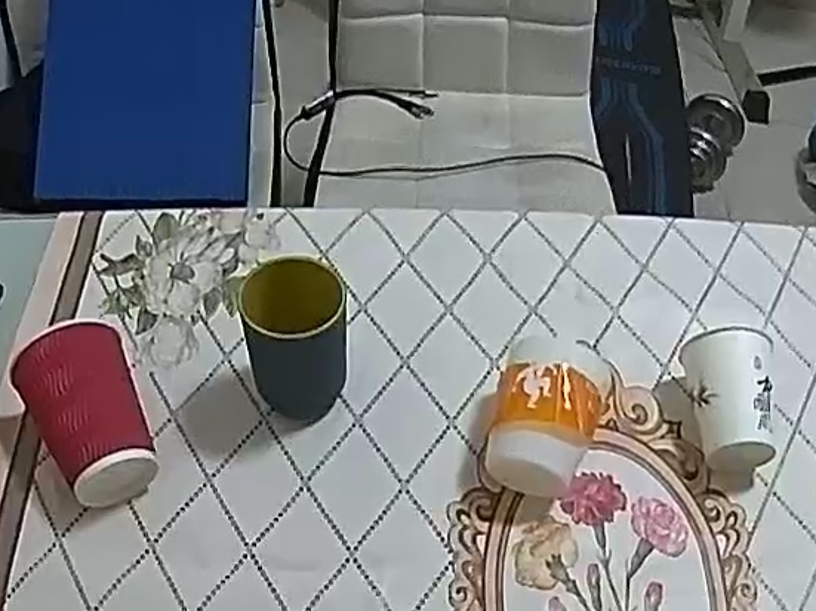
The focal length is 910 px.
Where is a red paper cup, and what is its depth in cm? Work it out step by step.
Location: (79, 391)
Edge pixels: (56, 324), (109, 506)
Span in pixels = √((109 − 56)² + (506 − 324)²) = 190 px
Real span ≈ 12.8 cm
Distance = focal length × real span / span in pixels = 910 × 12.8 / 190 = 61.3 cm
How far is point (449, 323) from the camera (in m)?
0.695
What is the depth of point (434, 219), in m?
0.761
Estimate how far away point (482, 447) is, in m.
0.629
